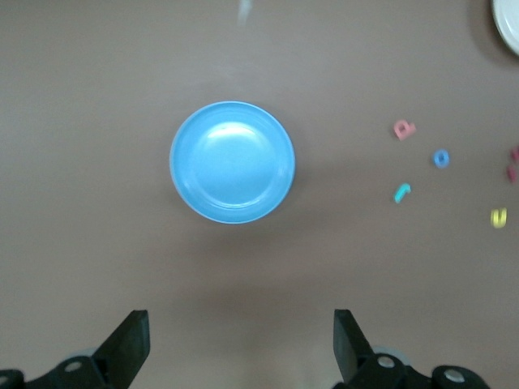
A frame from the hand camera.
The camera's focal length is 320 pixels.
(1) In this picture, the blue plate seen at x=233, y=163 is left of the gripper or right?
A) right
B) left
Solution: B)
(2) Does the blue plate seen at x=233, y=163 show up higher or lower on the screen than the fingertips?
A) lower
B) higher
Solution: B)
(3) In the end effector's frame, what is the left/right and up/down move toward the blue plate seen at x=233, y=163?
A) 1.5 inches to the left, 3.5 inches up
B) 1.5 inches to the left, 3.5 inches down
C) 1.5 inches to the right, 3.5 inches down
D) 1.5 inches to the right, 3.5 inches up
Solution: A)
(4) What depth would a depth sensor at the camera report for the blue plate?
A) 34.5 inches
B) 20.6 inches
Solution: B)
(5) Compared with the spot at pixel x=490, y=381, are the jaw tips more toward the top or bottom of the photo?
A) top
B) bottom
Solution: A)
